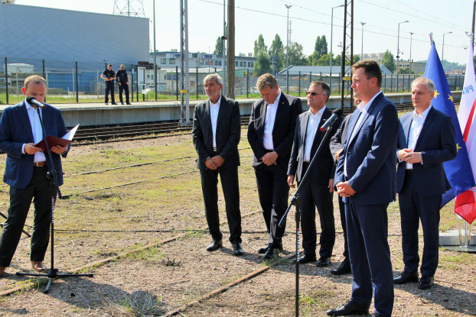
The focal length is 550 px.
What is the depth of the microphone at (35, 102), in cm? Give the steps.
Opposite edges: (27, 97), (44, 108)
Physical size across the line of sight ≈ 21.0 cm
Apparent size = √((44 - 27)² + (108 - 97)²) = 20 px
Distance = focal length × physical size / apparent size = 550 × 21.0 / 20 = 577.5 cm
